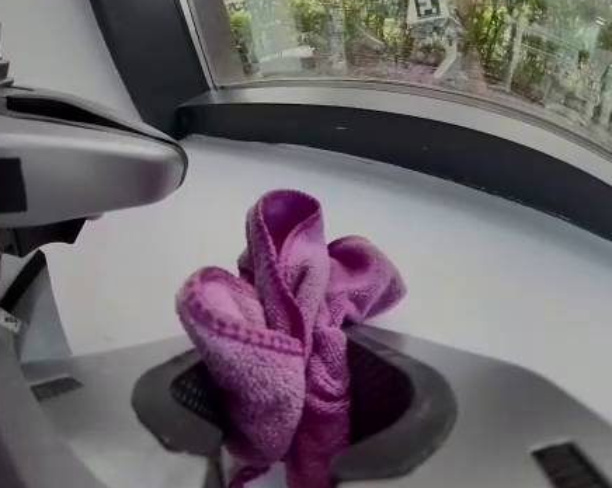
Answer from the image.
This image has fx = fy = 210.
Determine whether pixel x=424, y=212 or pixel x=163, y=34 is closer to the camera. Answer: pixel x=424, y=212
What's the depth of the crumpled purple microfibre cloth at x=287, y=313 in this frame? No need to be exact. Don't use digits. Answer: eight centimetres
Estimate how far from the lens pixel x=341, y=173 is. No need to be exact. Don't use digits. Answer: nineteen centimetres
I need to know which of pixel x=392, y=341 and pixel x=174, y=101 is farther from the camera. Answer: pixel x=174, y=101
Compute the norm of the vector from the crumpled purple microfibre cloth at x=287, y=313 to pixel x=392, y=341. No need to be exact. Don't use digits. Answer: four centimetres
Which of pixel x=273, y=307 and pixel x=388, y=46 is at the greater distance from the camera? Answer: pixel x=388, y=46
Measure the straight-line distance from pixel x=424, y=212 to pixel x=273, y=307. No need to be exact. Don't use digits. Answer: fourteen centimetres
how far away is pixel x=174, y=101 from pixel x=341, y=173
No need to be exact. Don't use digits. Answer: twenty-nine centimetres
